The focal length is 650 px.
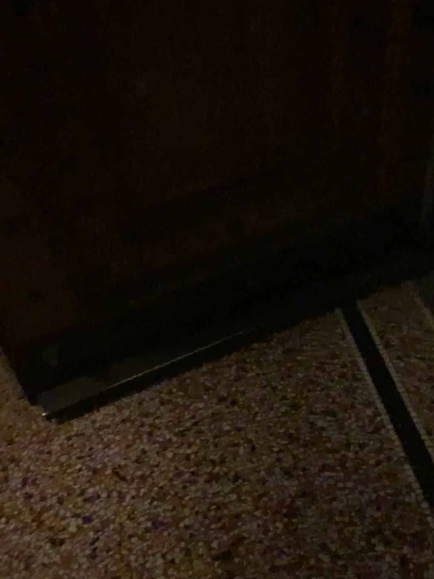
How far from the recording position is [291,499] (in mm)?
1483

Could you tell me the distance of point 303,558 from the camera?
1386mm

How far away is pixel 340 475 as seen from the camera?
1.52 metres

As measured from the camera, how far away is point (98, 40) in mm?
1197

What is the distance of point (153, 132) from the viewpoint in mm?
1383

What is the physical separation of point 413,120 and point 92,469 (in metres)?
1.20

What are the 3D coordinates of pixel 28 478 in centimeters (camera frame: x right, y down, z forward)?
(-45, 45, 158)

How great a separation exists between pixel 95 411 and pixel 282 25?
3.44 ft

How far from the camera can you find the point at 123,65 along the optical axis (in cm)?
125

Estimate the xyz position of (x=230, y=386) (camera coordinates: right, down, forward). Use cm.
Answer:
(4, 26, 174)

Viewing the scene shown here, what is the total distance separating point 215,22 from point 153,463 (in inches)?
39.8

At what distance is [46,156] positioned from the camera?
1.28 meters

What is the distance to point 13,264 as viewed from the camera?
4.58 feet

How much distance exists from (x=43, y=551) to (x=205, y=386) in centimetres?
55

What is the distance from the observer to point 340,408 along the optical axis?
1.66 m

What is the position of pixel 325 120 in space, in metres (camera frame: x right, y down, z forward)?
(0.26, -0.41, 1.56)
